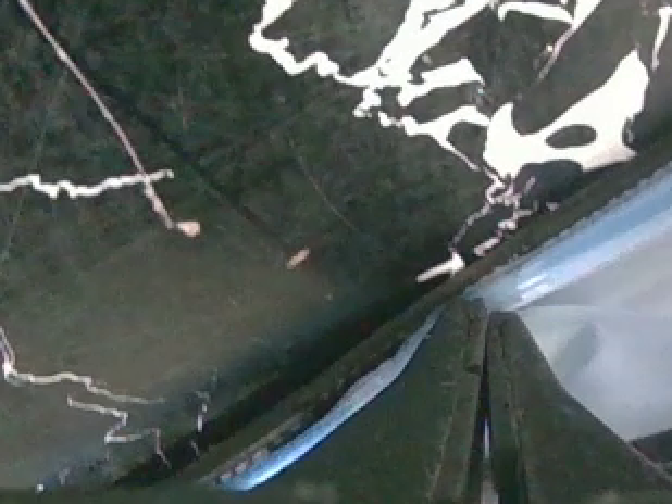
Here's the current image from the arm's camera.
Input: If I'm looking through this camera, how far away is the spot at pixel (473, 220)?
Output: The camera is 5.4 in from the spot at pixel (473, 220).
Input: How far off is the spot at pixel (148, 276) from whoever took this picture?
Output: The depth is 4.6 in.
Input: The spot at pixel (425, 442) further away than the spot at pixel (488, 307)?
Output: No.
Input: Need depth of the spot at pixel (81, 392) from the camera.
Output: Somewhere near 5.0 in.
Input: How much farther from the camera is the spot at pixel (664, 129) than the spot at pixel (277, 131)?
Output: The gap is 1.3 in.
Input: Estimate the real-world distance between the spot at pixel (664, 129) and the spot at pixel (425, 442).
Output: Around 3.0 in, point to point.
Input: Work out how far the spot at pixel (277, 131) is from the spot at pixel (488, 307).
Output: It comes to 2.2 in.
